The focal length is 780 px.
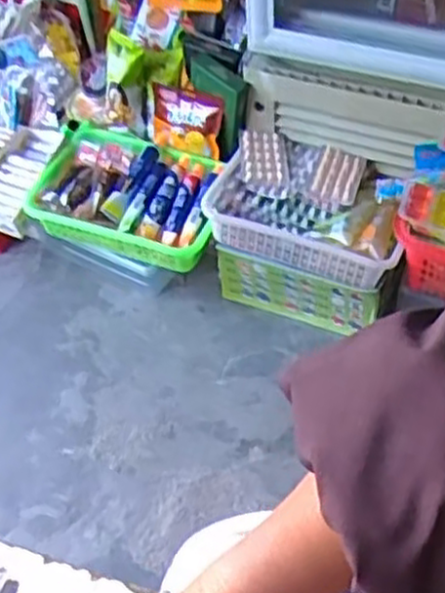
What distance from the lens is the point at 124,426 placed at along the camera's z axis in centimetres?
105.0

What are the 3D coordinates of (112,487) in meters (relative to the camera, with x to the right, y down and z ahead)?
(-0.141, 0.245, 0.986)

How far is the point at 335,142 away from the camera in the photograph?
3.699 ft

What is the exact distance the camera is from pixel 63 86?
1.280 metres

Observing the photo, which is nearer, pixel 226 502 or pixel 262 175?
pixel 226 502

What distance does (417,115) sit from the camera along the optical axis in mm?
1055

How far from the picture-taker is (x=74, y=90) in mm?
1271

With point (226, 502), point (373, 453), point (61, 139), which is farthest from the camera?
point (61, 139)

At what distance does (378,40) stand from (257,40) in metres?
0.161

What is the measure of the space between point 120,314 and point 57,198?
186mm

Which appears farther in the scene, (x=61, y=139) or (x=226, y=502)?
(x=61, y=139)

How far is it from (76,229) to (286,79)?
353 millimetres

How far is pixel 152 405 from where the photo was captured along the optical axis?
1.071 meters

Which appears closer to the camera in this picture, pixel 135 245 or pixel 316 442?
pixel 316 442

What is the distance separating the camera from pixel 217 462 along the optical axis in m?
1.001

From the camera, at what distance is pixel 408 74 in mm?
1035

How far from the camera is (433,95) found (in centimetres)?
102.8

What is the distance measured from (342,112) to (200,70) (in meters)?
0.205

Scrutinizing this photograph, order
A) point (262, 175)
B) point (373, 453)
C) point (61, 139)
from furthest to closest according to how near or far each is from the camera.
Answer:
point (61, 139) → point (262, 175) → point (373, 453)

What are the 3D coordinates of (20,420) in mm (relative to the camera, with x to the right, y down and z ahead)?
(-274, 171, 1068)

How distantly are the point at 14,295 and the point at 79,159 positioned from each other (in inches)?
8.77

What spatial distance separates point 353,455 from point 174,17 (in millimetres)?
984

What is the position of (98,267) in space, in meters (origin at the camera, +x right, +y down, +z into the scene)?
(-0.189, -0.041, 1.223)
